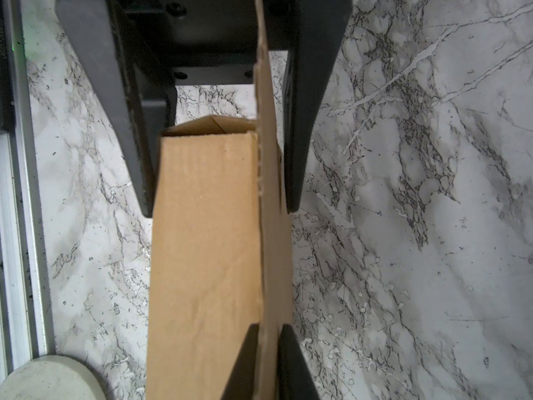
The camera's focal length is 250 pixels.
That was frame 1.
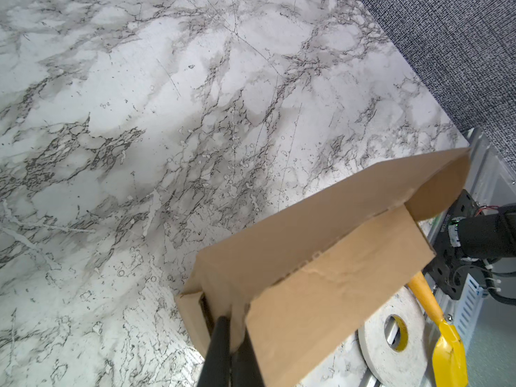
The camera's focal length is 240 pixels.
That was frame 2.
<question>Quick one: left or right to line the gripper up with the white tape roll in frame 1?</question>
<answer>left</answer>
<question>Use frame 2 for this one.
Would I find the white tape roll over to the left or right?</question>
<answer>right</answer>
